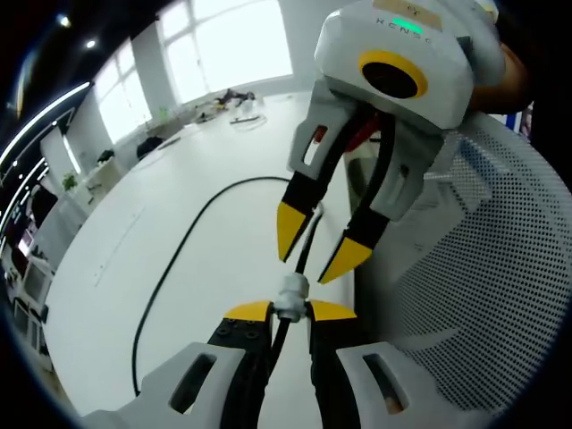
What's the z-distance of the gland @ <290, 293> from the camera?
around 10.6 cm
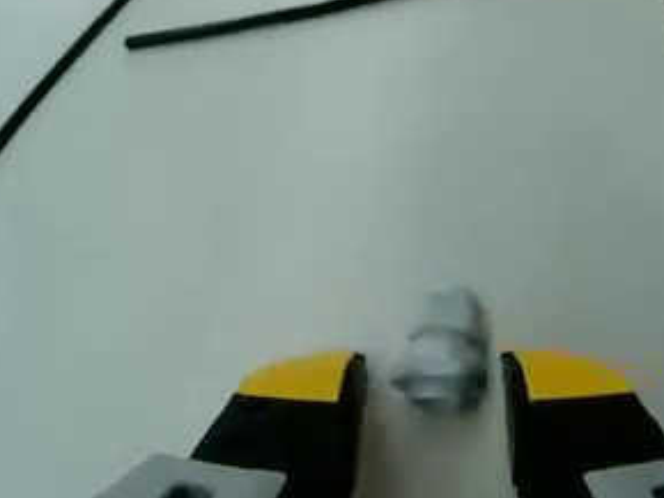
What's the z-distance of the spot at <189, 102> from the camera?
around 19.6 cm
